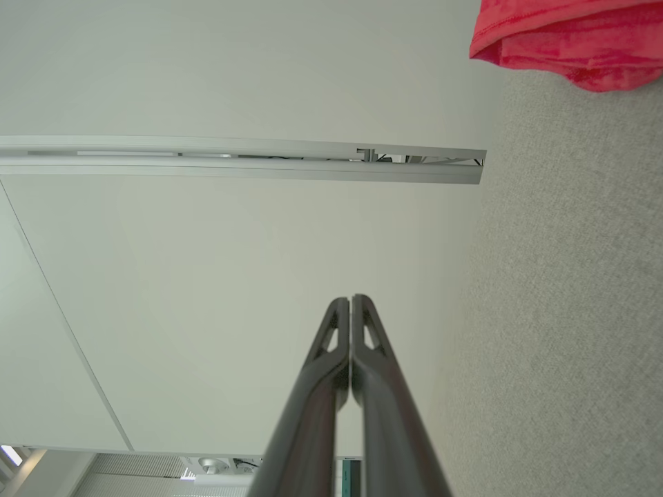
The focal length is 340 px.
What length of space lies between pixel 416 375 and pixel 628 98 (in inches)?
33.66

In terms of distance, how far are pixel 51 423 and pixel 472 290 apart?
1355mm

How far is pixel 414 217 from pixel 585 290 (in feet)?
1.818

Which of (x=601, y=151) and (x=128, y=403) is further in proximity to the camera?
(x=128, y=403)

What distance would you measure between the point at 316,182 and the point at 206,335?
502 millimetres

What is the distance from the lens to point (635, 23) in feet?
0.390

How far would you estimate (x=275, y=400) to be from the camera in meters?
0.980

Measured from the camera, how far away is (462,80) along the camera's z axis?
2.035 feet

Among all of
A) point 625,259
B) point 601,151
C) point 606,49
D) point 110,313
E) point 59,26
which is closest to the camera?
point 606,49

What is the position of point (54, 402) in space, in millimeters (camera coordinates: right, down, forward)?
(-843, 469, 1013)

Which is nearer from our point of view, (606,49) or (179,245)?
(606,49)

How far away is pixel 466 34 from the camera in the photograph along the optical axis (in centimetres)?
58.7

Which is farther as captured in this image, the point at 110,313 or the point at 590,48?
the point at 110,313

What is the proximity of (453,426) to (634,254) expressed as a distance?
340 mm

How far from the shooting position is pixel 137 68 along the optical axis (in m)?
0.661

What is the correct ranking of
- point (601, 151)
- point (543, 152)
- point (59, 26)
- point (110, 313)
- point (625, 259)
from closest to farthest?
point (625, 259) < point (601, 151) < point (543, 152) < point (59, 26) < point (110, 313)

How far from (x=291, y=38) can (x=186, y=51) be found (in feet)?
0.631

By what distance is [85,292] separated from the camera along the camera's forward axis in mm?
862

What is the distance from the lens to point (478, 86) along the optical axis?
62.2 cm

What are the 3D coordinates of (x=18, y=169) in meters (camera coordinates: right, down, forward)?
(-0.657, -0.165, 0.734)

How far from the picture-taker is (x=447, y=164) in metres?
0.689

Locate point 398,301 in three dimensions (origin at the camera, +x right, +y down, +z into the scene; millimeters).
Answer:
(163, 130, 820)

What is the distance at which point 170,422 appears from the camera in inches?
41.44
